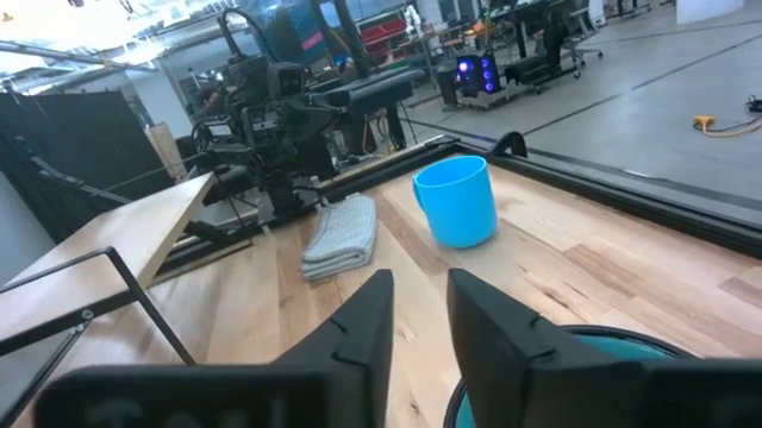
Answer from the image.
Prompt: Which way is the blue mug at pixel (458, 230) from the gripper, left or right?
[1] left [2] right
Response: [2]

Prompt: What's the sideways correction so the jaws line up with the grey cloth at pixel (339, 249)?
[1] right 6.7 centimeters [2] left 6.7 centimeters
Response: [2]

Prompt: What is the remaining forward travel for the fingers to reach the grey cloth at pixel (339, 249)?
[1] 36.5 centimeters [2] 19.0 centimeters
Response: [1]

Prompt: Compute the distance along the gripper's forward axis from the finger tips to the blue mug at pixel (458, 230).
[1] 127.7 centimeters [2] 31.8 centimeters [3] 50.6 centimeters [4] 80.4 centimeters
Response: [2]

